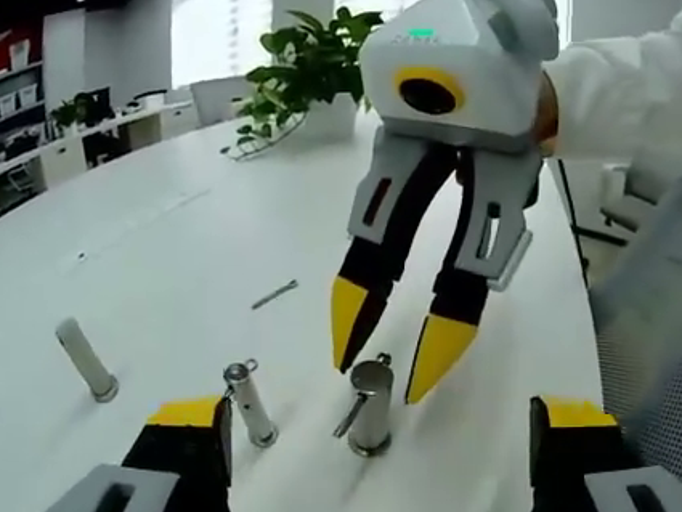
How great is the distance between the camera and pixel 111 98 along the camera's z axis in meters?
4.33

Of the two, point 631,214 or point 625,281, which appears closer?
point 625,281

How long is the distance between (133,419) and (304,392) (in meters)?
0.12

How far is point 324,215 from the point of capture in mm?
447

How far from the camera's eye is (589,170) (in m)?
1.84

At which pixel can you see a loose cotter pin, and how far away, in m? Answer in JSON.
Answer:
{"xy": [275, 294], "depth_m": 0.304}

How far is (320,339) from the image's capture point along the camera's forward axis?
0.26 meters

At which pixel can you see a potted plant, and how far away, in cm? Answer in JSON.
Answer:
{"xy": [305, 65], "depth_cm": 73.1}

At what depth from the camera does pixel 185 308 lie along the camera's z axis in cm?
28.7

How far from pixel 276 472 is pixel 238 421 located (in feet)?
0.15

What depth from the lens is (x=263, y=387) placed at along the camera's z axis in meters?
0.22

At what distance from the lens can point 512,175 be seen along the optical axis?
5.38 inches

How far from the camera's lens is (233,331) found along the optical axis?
264 millimetres

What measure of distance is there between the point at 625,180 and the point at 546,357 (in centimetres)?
206.5

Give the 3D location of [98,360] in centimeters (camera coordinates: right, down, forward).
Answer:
(-17.9, 7.5, 19.4)

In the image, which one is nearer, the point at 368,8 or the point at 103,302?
the point at 103,302

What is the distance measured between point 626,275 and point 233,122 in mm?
1351

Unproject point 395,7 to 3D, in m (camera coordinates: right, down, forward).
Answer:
(0.357, -1.854, 2.018)

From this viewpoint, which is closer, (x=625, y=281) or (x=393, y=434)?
(x=393, y=434)
